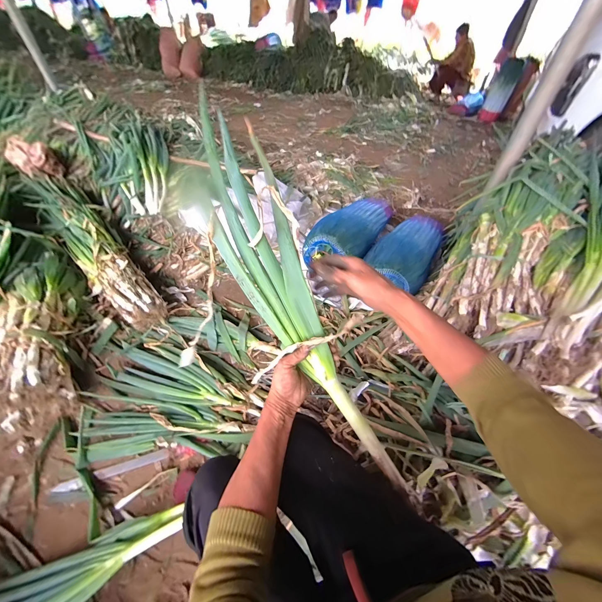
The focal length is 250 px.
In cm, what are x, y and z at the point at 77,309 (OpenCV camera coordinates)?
(-92.5, 3.3, 105.2)

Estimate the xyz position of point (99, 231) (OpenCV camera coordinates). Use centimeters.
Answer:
(-86.6, -29.6, 109.3)

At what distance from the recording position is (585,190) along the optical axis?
857mm

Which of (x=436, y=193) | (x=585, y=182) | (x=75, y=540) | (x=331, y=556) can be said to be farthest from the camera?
(x=436, y=193)

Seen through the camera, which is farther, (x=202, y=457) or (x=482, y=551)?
(x=202, y=457)

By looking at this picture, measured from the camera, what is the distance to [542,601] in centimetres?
19.4

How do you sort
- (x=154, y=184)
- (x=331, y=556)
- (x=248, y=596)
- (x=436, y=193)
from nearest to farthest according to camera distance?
(x=248, y=596), (x=331, y=556), (x=154, y=184), (x=436, y=193)

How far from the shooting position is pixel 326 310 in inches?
44.95

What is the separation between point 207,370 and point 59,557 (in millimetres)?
555

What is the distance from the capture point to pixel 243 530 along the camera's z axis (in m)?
0.30

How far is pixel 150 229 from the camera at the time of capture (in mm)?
1266

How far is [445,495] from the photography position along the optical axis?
62.7cm

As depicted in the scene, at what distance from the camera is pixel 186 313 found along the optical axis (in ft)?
3.82

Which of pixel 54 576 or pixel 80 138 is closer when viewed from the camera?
pixel 54 576

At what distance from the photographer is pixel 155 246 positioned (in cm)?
124.3

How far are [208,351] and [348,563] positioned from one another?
2.661 ft

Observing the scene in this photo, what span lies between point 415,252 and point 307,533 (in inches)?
39.77

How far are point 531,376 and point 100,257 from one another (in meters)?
1.56

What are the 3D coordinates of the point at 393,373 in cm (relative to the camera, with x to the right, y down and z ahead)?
(34.5, 26.9, 94.6)

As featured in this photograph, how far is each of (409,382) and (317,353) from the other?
61.9 centimetres

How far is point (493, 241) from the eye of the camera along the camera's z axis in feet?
2.82

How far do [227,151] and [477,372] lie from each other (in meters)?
0.49
